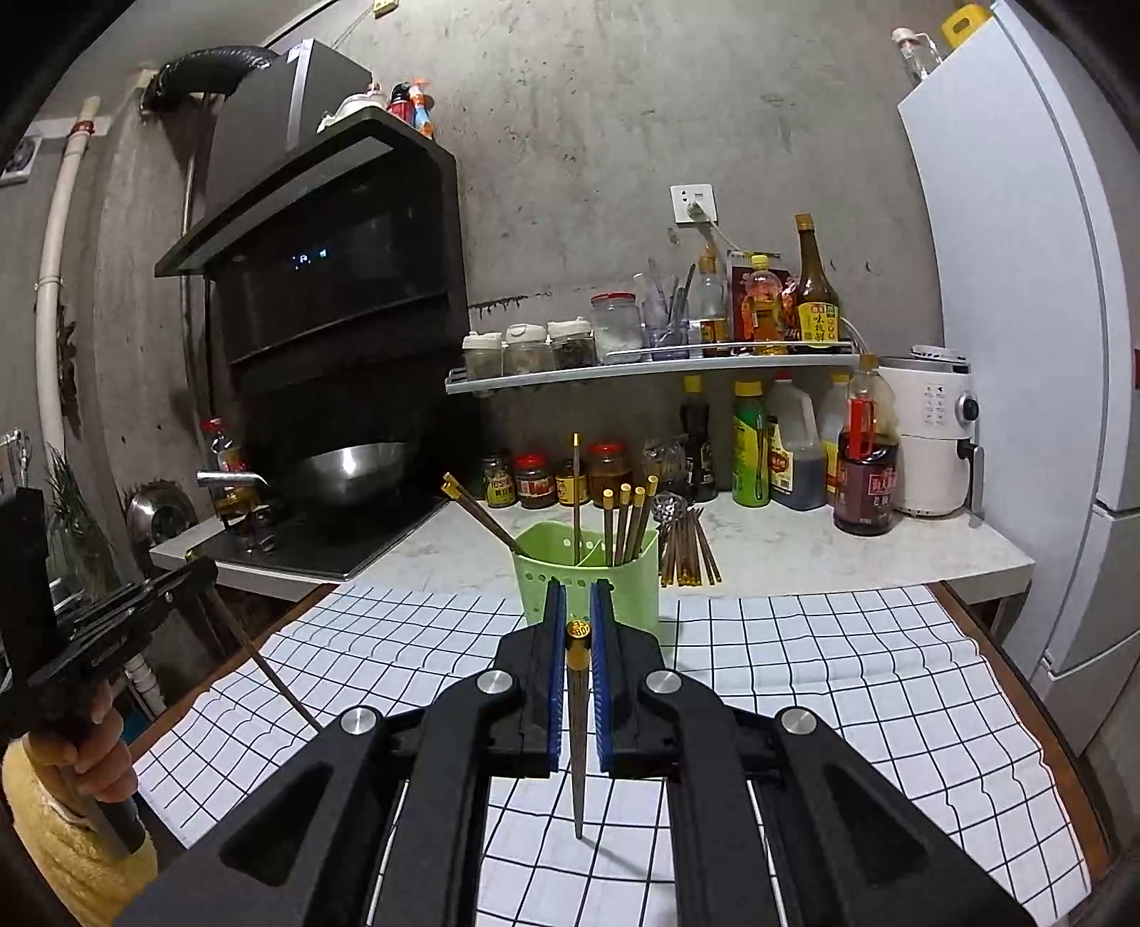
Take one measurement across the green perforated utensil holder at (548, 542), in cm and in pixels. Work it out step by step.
True size ≈ 14.1 cm
Edge pixels: (516, 576), (658, 582)
Size in pixels = √((658 - 516)² + (582 - 576)²) = 142 px
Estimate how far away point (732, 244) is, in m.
0.748
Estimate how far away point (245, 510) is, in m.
1.112
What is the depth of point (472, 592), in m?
0.624
